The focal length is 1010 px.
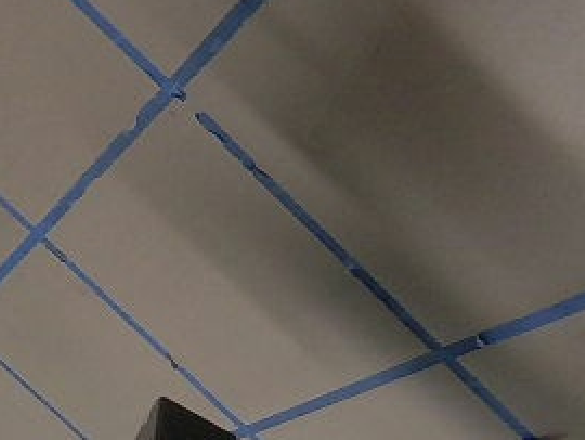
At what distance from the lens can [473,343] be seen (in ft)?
2.093

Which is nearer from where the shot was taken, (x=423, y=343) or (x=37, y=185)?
(x=423, y=343)

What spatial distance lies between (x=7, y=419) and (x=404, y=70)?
719mm

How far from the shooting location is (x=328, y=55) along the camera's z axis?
0.545m

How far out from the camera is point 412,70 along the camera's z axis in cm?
52.7

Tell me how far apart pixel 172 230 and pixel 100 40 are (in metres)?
0.152

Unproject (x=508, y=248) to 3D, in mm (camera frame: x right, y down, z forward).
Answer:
(116, 16, 575)

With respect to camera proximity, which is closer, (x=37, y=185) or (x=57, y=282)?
(x=37, y=185)

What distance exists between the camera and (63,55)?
2.098 feet

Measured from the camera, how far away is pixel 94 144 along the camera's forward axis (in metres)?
0.685

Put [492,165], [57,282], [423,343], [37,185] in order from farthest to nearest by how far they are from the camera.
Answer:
[57,282] > [37,185] > [423,343] > [492,165]

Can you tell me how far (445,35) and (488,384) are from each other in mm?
250

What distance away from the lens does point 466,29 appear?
0.499 metres

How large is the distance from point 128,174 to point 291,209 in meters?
0.125

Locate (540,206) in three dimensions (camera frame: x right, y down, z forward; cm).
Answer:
(12.6, -0.6, 54.7)

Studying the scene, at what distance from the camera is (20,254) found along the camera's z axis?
83.0 centimetres

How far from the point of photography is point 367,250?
62.7 centimetres

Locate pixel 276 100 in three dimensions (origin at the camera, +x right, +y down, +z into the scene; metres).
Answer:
(-0.010, -0.067, 0.583)

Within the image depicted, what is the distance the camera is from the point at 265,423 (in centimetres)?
81.7

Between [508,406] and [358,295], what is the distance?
117 mm

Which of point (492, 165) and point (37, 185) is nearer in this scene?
point (492, 165)

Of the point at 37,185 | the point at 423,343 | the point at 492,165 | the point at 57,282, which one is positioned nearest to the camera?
the point at 492,165

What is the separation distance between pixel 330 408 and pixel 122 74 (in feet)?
0.975
